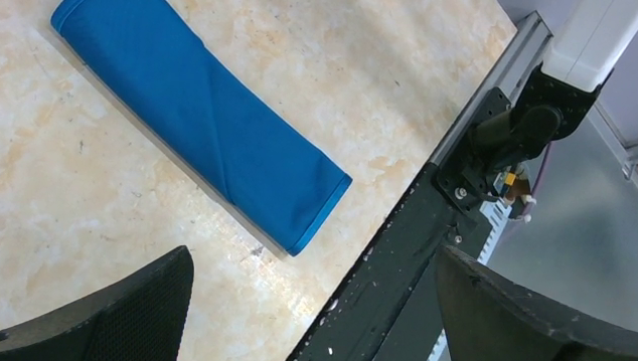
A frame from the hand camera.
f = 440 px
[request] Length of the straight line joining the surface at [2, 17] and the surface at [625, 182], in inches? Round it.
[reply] The straight-line distance between the surface at [2, 17] and the surface at [625, 182] is 33 in.
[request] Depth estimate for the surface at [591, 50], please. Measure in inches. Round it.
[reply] The surface at [591, 50] sits 15 in from the camera.
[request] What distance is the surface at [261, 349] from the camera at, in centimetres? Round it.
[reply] The distance from the camera to the surface at [261, 349] is 34 cm.
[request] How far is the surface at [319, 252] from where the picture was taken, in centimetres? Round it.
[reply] Measured from the camera, the surface at [319, 252] is 39 cm away.
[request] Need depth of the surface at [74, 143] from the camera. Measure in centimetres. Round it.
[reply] From the viewpoint of this photo, the surface at [74, 143] is 31 cm away.
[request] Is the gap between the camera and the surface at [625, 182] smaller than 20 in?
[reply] nope
